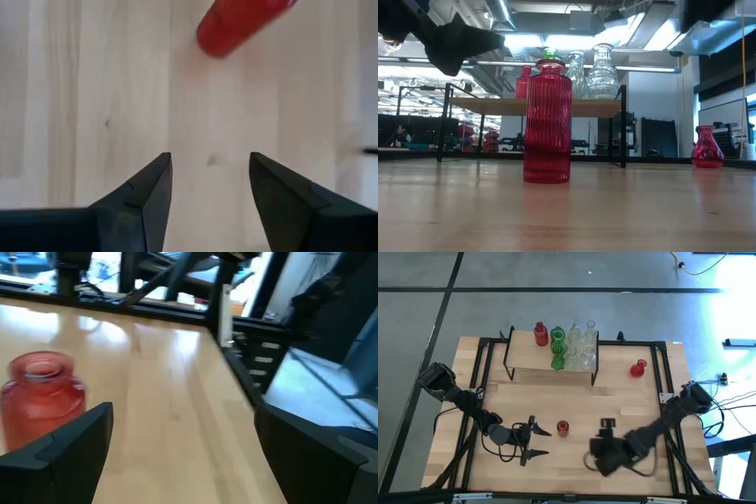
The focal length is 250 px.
The Euclidean distance from the gripper fingertips to the vase at x=39, y=401 is 9.6 cm.
